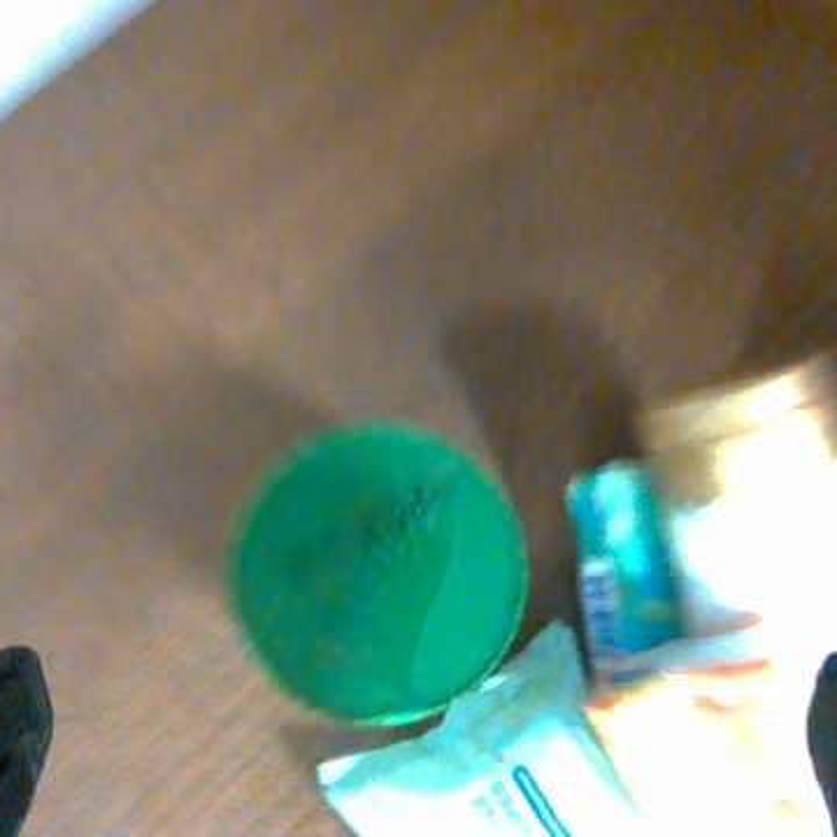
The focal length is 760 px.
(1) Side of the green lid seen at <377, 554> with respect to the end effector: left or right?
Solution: Left
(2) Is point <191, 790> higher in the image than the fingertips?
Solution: No
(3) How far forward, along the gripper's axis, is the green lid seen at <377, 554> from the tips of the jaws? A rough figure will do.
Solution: ~7 centimeters
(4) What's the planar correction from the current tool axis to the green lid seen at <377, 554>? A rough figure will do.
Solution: Left by 1 centimeter; down by 3 centimeters
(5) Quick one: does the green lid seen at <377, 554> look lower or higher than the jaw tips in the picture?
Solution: Higher
